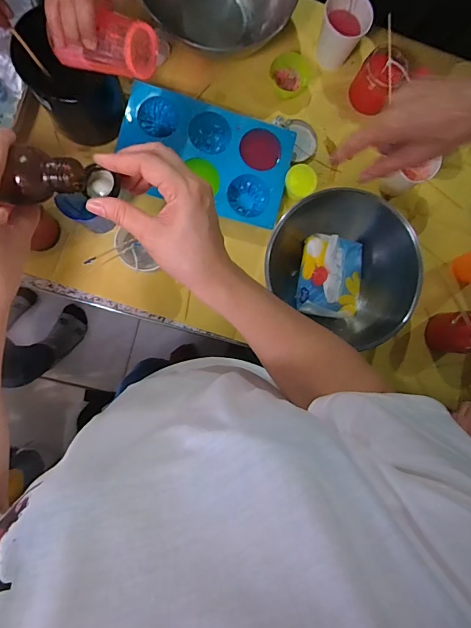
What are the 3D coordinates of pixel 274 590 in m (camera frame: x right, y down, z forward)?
(0.019, 0.131, 0.175)

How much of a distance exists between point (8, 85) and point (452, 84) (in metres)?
0.58

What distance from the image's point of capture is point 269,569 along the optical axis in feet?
0.60

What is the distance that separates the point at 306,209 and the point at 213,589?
50.7 centimetres

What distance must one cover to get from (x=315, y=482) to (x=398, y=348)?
1.634 feet

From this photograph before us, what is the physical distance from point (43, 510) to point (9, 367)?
780mm

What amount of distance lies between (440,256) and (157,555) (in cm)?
65.3

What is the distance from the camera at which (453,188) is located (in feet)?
2.22

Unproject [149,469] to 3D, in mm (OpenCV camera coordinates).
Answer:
(-55, 101, 246)

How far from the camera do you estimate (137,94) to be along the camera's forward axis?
0.61m

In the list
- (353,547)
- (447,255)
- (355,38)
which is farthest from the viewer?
(447,255)

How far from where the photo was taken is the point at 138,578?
0.629 feet

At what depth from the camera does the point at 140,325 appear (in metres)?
1.29

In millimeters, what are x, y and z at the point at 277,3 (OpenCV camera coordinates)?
(64, -461, 598)

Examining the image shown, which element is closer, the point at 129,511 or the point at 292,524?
the point at 292,524

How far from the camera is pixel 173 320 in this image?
0.63m

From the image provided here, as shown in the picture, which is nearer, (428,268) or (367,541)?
(367,541)

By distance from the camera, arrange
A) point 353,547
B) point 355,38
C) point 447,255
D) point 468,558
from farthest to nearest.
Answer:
point 447,255 > point 355,38 > point 353,547 > point 468,558

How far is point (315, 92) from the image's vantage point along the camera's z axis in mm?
659

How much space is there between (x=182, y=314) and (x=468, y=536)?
505 mm

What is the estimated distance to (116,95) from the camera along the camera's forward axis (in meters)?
0.58

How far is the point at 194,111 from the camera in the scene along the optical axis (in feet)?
2.00
